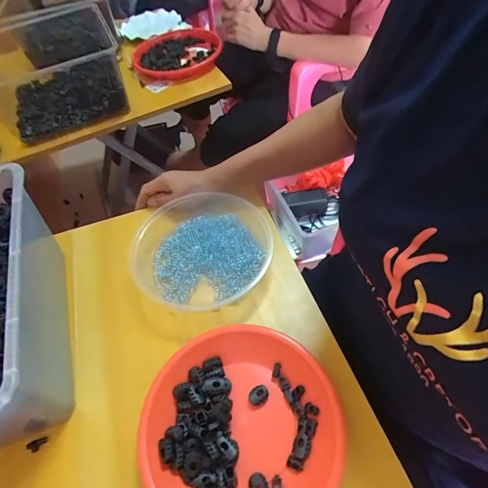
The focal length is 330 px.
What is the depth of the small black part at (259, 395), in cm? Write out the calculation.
Endpoints: (258, 385), (258, 406)
True span ≈ 2.3 cm
Apparent span = 406 − 385 = 21 px
Distance = focal length × true span / apparent span = 330 × 2.3 / 21 = 36.1 cm
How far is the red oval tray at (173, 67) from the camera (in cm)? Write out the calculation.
Endpoints: (132, 65), (222, 45)
True span ≈ 25.5 cm
Apparent span = √((222 − 132)² + (65 − 45)²) = 92 px
Distance = focal length × true span / apparent span = 330 × 25.5 / 92 = 91.5 cm
